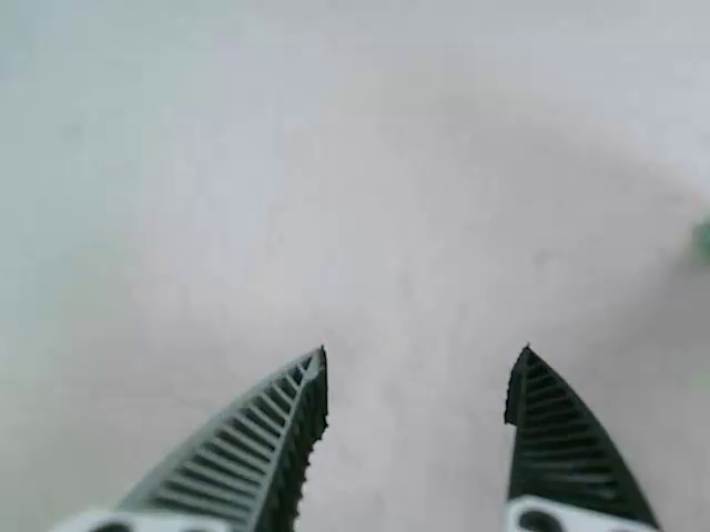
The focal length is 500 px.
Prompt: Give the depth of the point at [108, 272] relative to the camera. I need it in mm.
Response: Approx. 264 millimeters

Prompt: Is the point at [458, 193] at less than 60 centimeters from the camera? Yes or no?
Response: Yes

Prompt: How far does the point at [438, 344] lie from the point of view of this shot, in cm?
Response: Approx. 22 centimeters

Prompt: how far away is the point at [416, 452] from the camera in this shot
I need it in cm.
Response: Approx. 21 centimeters

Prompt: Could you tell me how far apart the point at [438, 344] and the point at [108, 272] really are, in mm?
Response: Approx. 175 millimeters

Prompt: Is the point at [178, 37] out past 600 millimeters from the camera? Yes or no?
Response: No

